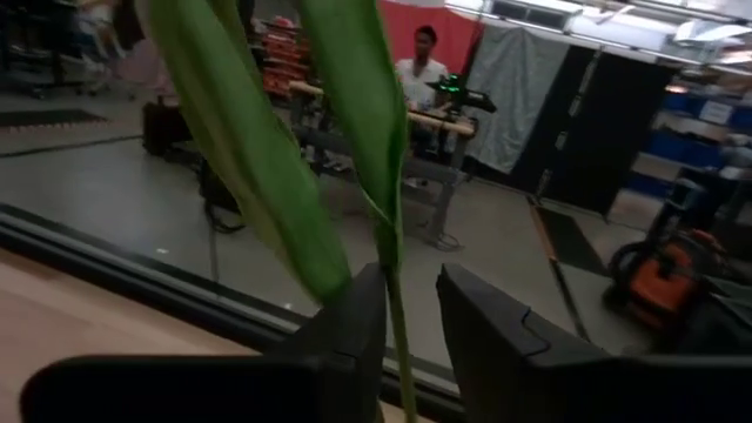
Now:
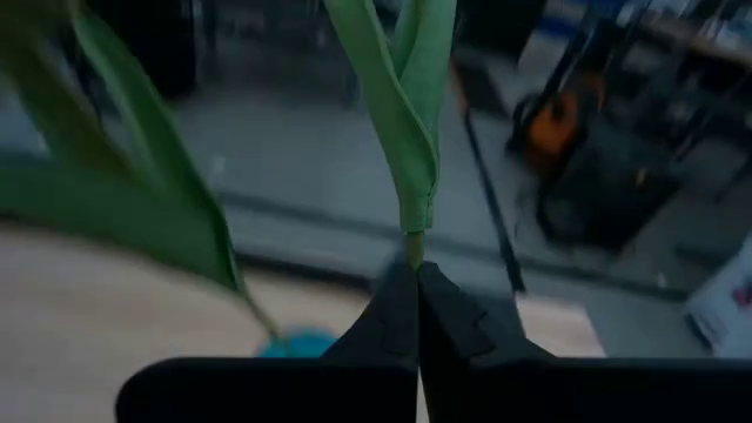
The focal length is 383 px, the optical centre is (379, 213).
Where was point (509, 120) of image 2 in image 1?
[605, 271]
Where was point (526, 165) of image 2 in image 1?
[632, 322]
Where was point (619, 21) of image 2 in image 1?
[725, 177]
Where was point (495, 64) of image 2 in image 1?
[582, 215]
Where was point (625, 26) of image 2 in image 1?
[734, 182]
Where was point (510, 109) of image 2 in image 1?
[604, 260]
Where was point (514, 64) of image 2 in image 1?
[603, 216]
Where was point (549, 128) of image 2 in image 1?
[657, 282]
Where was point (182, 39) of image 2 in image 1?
hidden
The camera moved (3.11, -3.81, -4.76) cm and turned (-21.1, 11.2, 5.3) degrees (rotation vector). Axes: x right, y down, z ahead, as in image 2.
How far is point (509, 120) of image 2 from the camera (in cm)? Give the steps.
In image 1: (605, 271)
Lens distortion: small
With the camera's turn undone = (605, 271) rotated by (21.1, -11.2, -5.3) degrees = (514, 112)
Disparity in y = 112 - 120 = -8 px, too small to triangulate
Estimated depth ≈ 315.2 cm
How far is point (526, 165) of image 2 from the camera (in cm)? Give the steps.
In image 1: (632, 322)
Lens distortion: small
With the camera's turn undone = (632, 322) rotated by (21.1, -11.2, -5.3) degrees = (533, 157)
Disparity in y = 157 - 165 = -8 px, too small to triangulate
Estimated depth ≈ 263.5 cm
